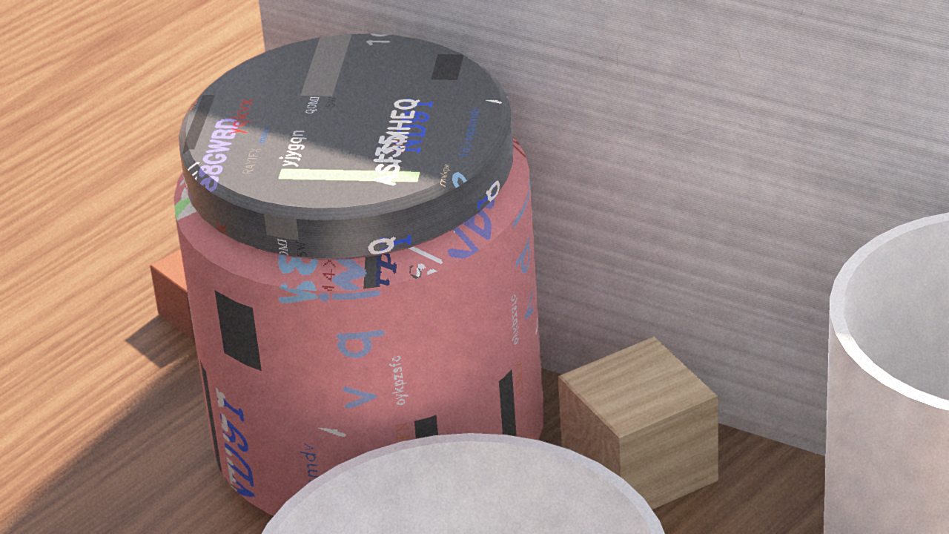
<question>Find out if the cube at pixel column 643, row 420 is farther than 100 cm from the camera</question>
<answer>Nope</answer>
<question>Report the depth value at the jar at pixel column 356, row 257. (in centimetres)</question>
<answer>From the lens, the jar at pixel column 356, row 257 is about 60.1 cm away.</answer>
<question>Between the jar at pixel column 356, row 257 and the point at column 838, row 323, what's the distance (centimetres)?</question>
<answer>The segment joining the jar at pixel column 356, row 257 and the point at column 838, row 323 has a length of 11.7 cm.</answer>
